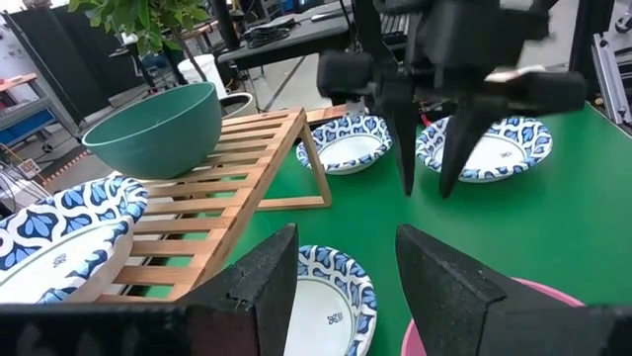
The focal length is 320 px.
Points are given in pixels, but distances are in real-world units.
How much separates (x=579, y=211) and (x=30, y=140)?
507.9 centimetres

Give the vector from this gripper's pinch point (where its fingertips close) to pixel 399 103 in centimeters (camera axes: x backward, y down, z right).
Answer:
(-12.4, -7.6, 4.9)

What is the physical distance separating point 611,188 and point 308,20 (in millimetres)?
1053

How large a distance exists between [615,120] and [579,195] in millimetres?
198

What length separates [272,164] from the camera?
339 mm

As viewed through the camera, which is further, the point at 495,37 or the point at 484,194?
the point at 484,194

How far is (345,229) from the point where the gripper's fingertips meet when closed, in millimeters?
357

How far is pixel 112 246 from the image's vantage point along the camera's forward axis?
0.207 meters

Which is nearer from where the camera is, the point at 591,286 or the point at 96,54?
the point at 591,286

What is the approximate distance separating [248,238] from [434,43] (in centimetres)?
39.8

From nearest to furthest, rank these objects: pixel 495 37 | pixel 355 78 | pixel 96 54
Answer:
1. pixel 495 37
2. pixel 355 78
3. pixel 96 54

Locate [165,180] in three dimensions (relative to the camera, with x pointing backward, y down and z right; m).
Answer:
(-0.361, -0.001, -0.174)

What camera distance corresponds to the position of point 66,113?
13.946 feet

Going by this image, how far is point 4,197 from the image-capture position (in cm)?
256.2

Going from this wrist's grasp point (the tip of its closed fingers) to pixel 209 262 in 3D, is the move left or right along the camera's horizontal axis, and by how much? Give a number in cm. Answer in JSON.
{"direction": "left", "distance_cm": 9.1}

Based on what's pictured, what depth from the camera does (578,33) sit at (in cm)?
52.4

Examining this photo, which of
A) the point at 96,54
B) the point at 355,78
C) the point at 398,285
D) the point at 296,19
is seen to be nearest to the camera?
the point at 355,78

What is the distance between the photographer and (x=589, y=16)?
0.505 m

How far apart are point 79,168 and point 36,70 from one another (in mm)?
1832

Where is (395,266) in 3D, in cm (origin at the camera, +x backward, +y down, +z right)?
(-38.9, 10.3, 9.3)

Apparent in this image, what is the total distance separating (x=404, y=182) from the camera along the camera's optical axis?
10.09 inches

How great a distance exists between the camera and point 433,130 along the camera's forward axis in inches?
21.22

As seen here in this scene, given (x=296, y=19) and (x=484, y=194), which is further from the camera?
(x=296, y=19)

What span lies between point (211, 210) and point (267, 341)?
0.238 m

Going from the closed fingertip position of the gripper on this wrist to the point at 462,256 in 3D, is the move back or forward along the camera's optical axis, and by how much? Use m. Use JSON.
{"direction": "back", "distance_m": 0.029}

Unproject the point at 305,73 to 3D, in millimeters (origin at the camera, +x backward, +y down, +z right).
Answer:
(-3875, -1302, -158)

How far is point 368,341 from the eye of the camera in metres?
0.282
